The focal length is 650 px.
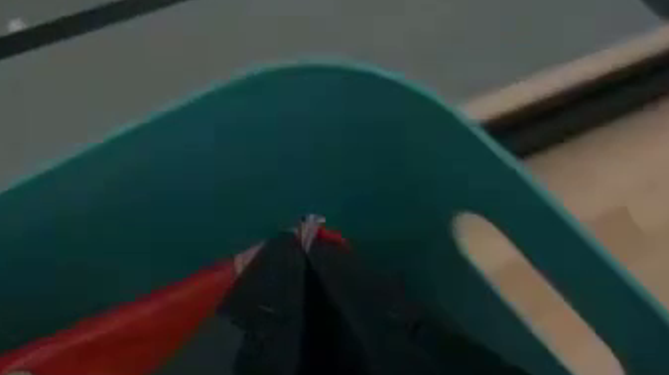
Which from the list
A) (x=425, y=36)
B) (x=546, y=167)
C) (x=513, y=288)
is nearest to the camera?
(x=513, y=288)

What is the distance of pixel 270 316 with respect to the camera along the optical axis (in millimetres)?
74

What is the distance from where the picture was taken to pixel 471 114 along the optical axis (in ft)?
1.04

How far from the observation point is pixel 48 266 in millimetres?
171

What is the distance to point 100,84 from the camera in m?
1.30

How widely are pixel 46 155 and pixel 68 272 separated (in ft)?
3.73

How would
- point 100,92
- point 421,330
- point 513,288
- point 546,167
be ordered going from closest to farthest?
point 421,330
point 513,288
point 546,167
point 100,92

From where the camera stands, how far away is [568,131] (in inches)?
13.05

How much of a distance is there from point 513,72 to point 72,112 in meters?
0.94

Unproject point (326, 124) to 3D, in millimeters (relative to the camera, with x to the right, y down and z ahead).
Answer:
(-3, -19, 192)

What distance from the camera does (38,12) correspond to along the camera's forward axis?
1370mm

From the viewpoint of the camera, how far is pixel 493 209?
182 mm

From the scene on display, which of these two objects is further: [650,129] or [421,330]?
[650,129]

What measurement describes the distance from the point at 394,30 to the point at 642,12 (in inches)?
23.72

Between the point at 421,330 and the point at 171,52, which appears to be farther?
the point at 171,52

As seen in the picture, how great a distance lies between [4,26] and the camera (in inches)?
52.68

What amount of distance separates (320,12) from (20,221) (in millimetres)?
1381

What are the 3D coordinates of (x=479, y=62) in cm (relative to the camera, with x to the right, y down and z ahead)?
(31.2, -27.6, 145.0)

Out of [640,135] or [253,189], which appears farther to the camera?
[640,135]

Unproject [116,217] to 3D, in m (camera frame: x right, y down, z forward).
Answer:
(-0.061, 0.008, 0.175)

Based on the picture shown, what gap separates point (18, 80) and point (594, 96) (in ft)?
4.09

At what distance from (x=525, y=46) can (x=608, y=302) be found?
1.42 meters

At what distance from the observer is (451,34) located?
4.880 ft
